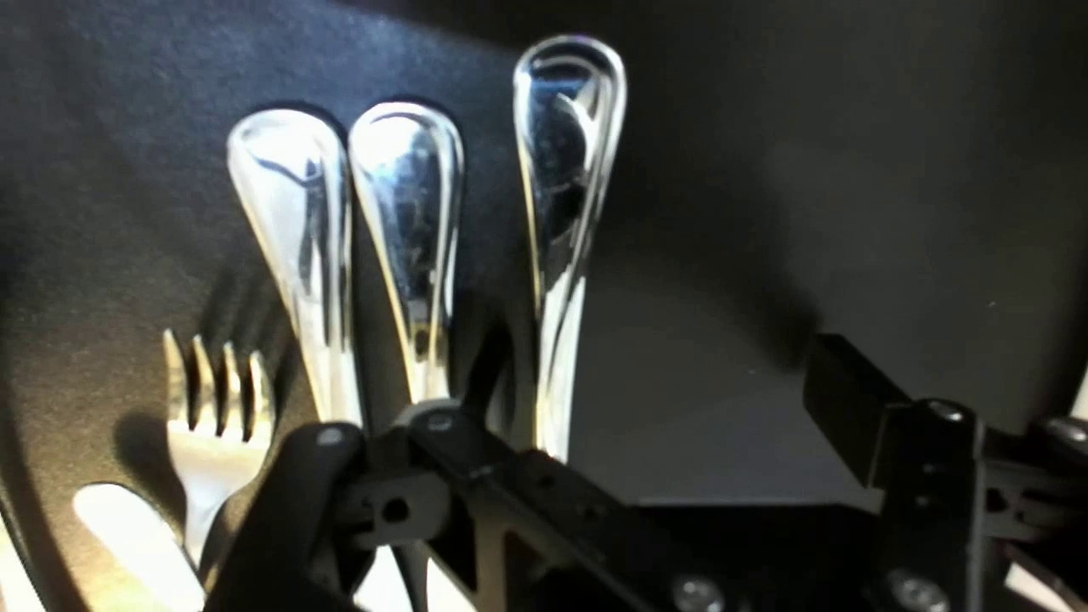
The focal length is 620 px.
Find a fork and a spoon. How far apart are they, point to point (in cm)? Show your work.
Fork: pixel (217, 457), depth ≈ 16.3 cm
Spoon: pixel (568, 73), depth ≈ 12.6 cm
Gap in the image plane ≈ 12.5 cm
Depth gap = 16.3 − 12.6 = 3.7 cm
Total distance = √(gap in the image plane² + depth gap²) = √(12.5² + 3.7²) = 13.0 cm
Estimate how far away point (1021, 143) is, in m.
0.144
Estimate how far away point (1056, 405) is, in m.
0.184
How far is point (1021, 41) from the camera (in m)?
0.133
